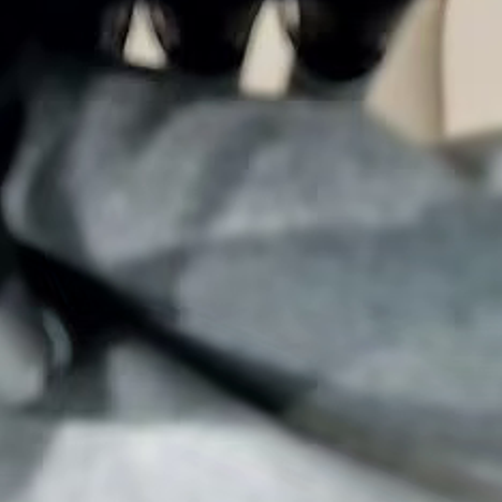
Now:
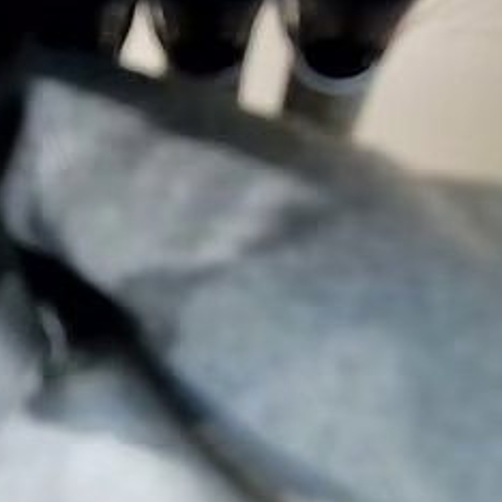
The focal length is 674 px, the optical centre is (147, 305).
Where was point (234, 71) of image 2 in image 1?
on the gripper
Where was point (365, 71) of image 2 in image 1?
on the gripper
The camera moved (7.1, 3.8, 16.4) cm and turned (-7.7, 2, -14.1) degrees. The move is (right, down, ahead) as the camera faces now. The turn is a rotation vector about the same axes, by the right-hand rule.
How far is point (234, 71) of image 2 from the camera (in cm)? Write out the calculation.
In image 1: it moves with the camera, so can't triangulate
Depth: about 11.5 cm
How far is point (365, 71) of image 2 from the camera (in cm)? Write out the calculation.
In image 1: it moves with the camera, so can't triangulate
Depth: about 10.6 cm
